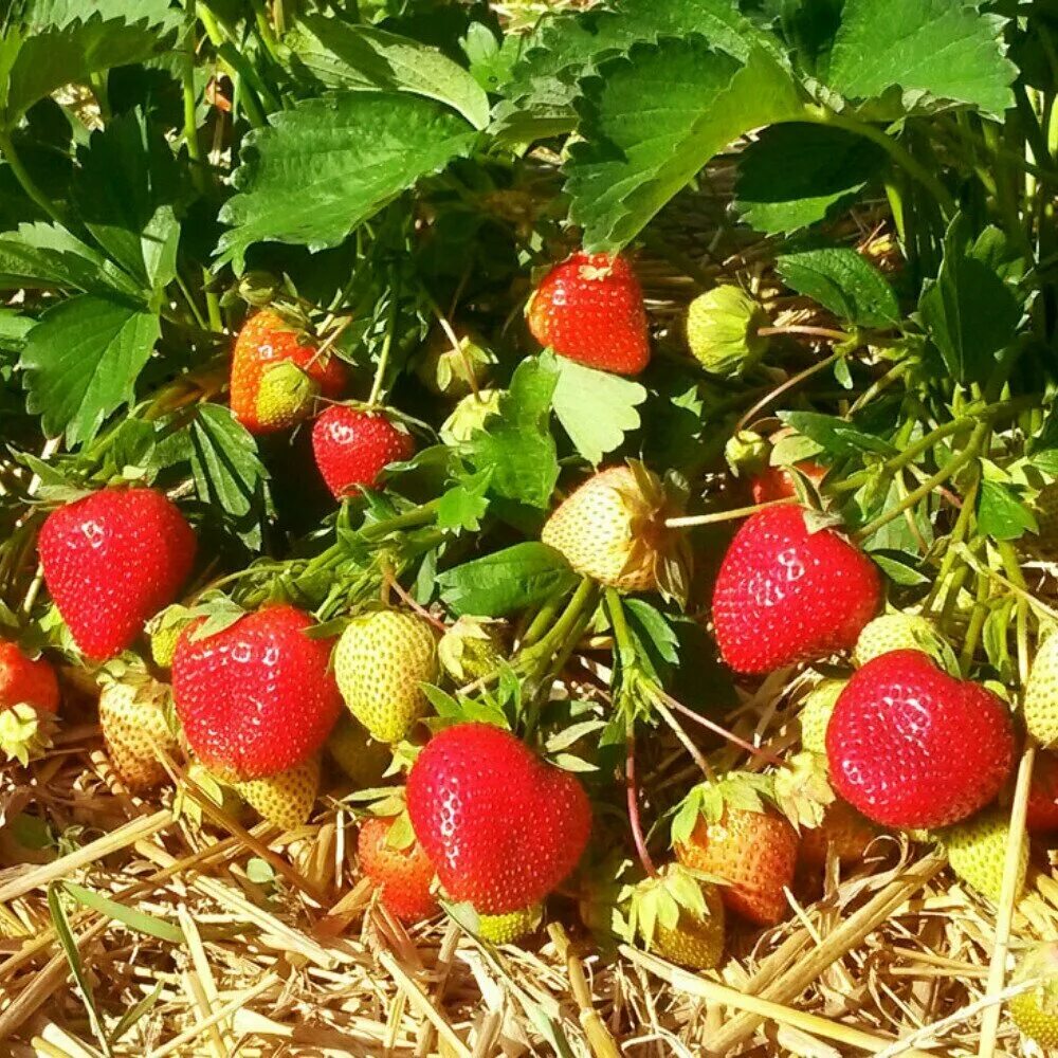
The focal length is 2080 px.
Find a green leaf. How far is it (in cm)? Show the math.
Location: (334, 166)
Opposite edges: (222, 219), (453, 113)
Apparent size = √((453 - 222)² + (219 - 113)²) = 254 px
Physical size ≈ 5.8 cm
Distance = focal length · physical size / apparent size = 2080 · 5.8 / 254 = 47.5 cm
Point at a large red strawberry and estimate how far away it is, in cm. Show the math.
Location: (496, 817)
Opposite edges: (431, 741), (553, 887)
Apparent size = √((553 - 431)² + (887 - 741)²) = 190 px
Physical size ≈ 4.0 cm
Distance = focal length · physical size / apparent size = 2080 · 4.0 / 190 = 43.8 cm
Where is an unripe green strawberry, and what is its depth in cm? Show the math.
Location: (619, 531)
Opposite edges: (570, 494), (683, 580)
Apparent size = √((683 - 570)² + (580 - 494)²) = 142 px
Physical size ≈ 3.1 cm
Distance = focal length · physical size / apparent size = 2080 · 3.1 / 142 = 45.4 cm
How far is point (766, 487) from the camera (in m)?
0.489
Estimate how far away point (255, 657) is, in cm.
46.3
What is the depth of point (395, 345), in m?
0.505
